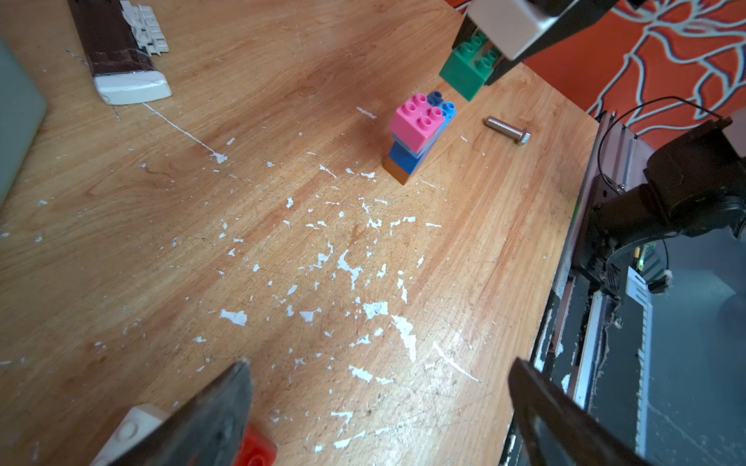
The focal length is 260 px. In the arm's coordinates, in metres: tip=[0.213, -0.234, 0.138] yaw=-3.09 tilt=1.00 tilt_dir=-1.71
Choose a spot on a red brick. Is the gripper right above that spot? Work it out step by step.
Red brick: pixel (255, 447)
Spot straight below the gripper: (332, 376)
Error right in the picture ≈ -0.046 m
Error up in the picture ≈ -0.036 m
Picture right, in the arm's axes = (cos(yaw), sin(yaw)) = (cos(-3.09), sin(-3.09)) = (-0.999, -0.052)
Picture up, in the arm's axes = (-sin(yaw), cos(yaw)) = (0.052, -0.999)
Move = error right × picture right + error up × picture up = -0.046 × (-0.999, -0.052) + (-0.036) × (0.052, -0.999) = (0.044, 0.038) m
Goal = tip + move = (0.213, -0.234) + (0.044, 0.038) = (0.257, -0.196) m
Distance to move = √(0.044² + 0.038²) = 0.058 m
Lined up (within 0.02 m)? 0.058 ≥ 0.02, so no
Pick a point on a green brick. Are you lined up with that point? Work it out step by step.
Green brick: pixel (467, 68)
Spot straight below the gripper: (332, 376)
Error right in the picture ≈ 0.049 m
Error up in the picture ≈ 0.152 m
Picture right, in the arm's axes = (cos(yaw), sin(yaw)) = (cos(-3.09), sin(-3.09)) = (-0.999, -0.052)
Picture up, in the arm's axes = (-sin(yaw), cos(yaw)) = (0.052, -0.999)
Move = error right × picture right + error up × picture up = 0.049 × (-0.999, -0.052) + 0.152 × (0.052, -0.999) = (-0.041, -0.154) m
Goal = tip + move = (0.213, -0.234) + (-0.041, -0.154) = (0.172, -0.388) m
Distance to move = √((-0.041)² + (-0.154)²) = 0.159 m
Lined up (within 0.02 m)? 0.159 ≥ 0.02, so no
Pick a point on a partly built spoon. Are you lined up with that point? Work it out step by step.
Partly built spoon: pixel (416, 136)
Spot straight below the gripper: (332, 376)
Error right in the picture ≈ 0.045 m
Error up in the picture ≈ 0.163 m
Picture right, in the arm's axes = (cos(yaw), sin(yaw)) = (cos(-3.09), sin(-3.09)) = (-0.999, -0.052)
Picture up, in the arm's axes = (-sin(yaw), cos(yaw)) = (0.052, -0.999)
Move = error right × picture right + error up × picture up = 0.045 × (-0.999, -0.052) + 0.163 × (0.052, -0.999) = (-0.036, -0.165) m
Goal = tip + move = (0.213, -0.234) + (-0.036, -0.165) = (0.177, -0.399) m
Distance to move = √((-0.036)² + (-0.165)²) = 0.169 m
Lined up (within 0.02 m)? 0.169 ≥ 0.02, so no
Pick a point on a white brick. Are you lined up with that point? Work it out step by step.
White brick: pixel (133, 424)
Spot straight below the gripper: (332, 376)
Error right in the picture ≈ -0.112 m
Error up in the picture ≈ -0.022 m
Picture right, in the arm's axes = (cos(yaw), sin(yaw)) = (cos(-3.09), sin(-3.09)) = (-0.999, -0.052)
Picture up, in the arm's axes = (-sin(yaw), cos(yaw)) = (0.052, -0.999)
Move = error right × picture right + error up × picture up = -0.112 × (-0.999, -0.052) + (-0.022) × (0.052, -0.999) = (0.111, 0.028) m
Goal = tip + move = (0.213, -0.234) + (0.111, 0.028) = (0.324, -0.206) m
Distance to move = √(0.111² + 0.028²) = 0.114 m
Lined up (within 0.02 m)? 0.114 ≥ 0.02, so no
